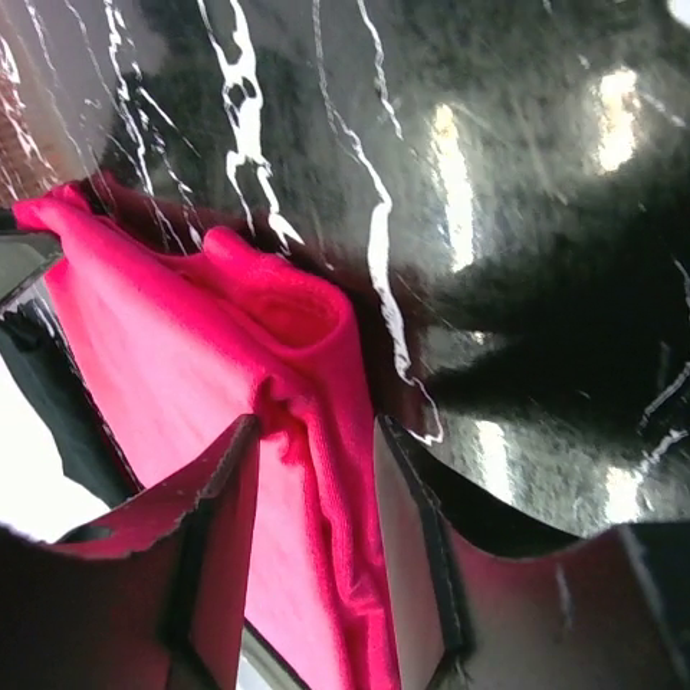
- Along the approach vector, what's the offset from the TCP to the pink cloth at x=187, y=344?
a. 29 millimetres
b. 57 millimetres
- a.
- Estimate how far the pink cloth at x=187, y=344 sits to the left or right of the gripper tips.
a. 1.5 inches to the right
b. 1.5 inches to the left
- b.
